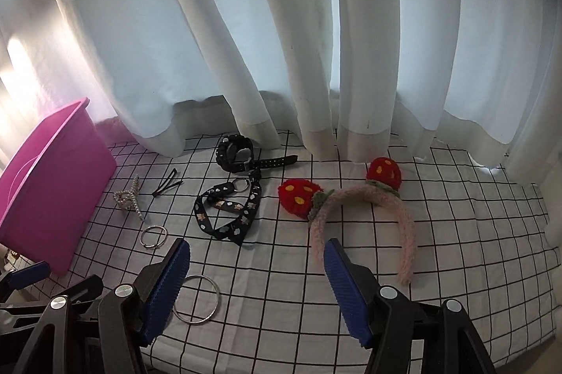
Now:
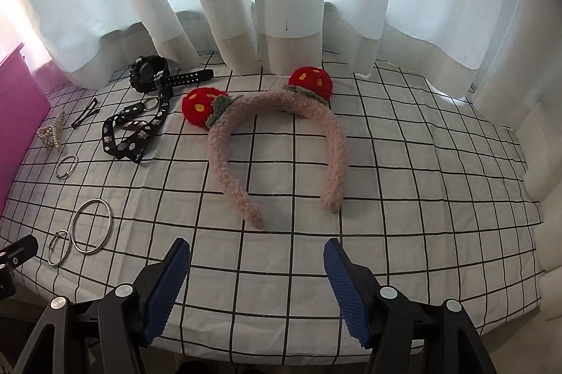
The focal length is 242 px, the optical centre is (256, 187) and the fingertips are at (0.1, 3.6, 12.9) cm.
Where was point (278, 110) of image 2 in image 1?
[359, 200]
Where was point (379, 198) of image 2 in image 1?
[436, 270]
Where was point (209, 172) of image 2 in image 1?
[311, 257]
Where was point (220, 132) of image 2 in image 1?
[321, 225]
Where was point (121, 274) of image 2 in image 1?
[234, 341]
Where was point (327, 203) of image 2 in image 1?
[403, 279]
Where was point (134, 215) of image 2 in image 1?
[244, 293]
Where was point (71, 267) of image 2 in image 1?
[174, 335]
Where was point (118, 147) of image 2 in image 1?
[219, 229]
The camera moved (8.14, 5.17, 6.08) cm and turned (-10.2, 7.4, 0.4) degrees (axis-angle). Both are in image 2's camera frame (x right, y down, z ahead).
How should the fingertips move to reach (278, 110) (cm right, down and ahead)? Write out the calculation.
In image 1: (359, 200)
Lens distortion: too large to triangulate
Estimated depth ≈ 28.6 cm
Right of the camera ≈ 2.7 cm
Down from the camera ≈ -9.4 cm
From the fingertips = (right, down, depth) - fingertips = (2.7, -9.4, 28.6) - (0.1, 3.6, 12.9) = (2.6, -13.0, 15.7) cm
Would closing now pinch that exact spot? no
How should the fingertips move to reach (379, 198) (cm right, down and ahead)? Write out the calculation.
In image 1: (436, 270)
Lens distortion: too large to triangulate
Estimated depth ≈ 22.7 cm
Right of the camera ≈ 12.7 cm
Down from the camera ≈ 1.2 cm
From the fingertips = (right, down, depth) - fingertips = (12.7, 1.2, 22.7) - (0.1, 3.6, 12.9) = (12.6, -2.4, 9.8) cm
Would closing now pinch that exact spot? no
